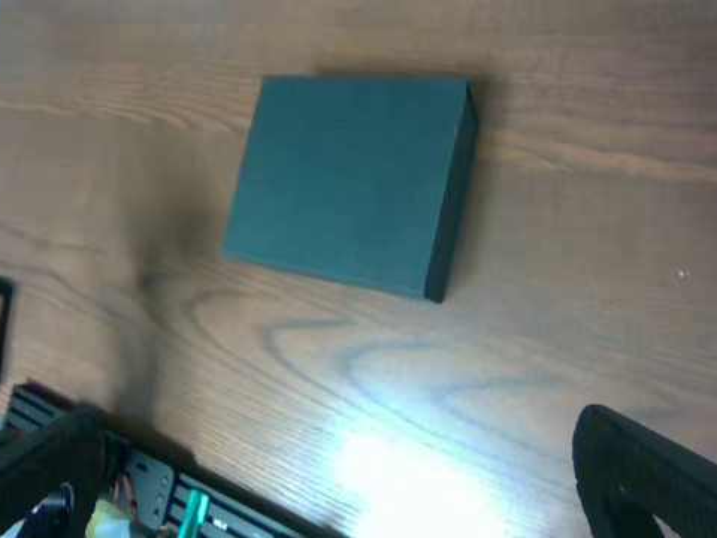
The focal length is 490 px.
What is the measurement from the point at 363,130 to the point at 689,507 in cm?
38.9

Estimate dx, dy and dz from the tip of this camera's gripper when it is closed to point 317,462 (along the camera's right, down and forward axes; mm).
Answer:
(-36, 158, 387)

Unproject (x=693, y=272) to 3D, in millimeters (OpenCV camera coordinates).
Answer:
(264, 3, 395)

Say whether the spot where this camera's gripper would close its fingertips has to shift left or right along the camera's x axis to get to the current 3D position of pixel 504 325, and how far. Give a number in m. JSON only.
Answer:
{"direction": "right", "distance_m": 0.134}

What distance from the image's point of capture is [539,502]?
40.9 cm

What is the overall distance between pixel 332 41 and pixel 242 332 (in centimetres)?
34.3

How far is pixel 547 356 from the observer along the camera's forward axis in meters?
0.42

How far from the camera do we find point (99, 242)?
24.85 inches

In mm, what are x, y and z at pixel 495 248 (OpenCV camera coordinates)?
(124, -19, 451)

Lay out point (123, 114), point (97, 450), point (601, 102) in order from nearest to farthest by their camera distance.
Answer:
1. point (97, 450)
2. point (601, 102)
3. point (123, 114)

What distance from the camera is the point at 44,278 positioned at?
0.66 m

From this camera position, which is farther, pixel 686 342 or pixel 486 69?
pixel 486 69

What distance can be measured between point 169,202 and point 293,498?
37.6cm

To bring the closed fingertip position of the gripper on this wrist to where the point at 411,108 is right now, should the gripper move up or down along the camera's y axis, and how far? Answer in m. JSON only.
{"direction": "up", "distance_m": 0.170}

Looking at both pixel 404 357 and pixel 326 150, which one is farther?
pixel 404 357

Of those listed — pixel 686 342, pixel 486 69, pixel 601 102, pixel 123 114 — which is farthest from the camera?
pixel 123 114

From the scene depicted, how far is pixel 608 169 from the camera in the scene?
0.43 metres

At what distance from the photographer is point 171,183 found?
60.0 centimetres

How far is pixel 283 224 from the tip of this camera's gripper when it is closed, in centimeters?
35.8

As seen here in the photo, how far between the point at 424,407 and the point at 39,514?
0.40 meters

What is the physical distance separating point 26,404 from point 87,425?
2.194 feet

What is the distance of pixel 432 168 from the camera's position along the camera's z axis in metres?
0.40

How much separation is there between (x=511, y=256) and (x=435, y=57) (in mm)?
220

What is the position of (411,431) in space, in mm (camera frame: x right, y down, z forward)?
(49, 151, 454)

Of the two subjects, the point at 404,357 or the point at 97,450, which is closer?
the point at 97,450

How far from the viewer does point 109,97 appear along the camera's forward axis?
0.66m

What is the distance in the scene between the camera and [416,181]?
40.0 centimetres
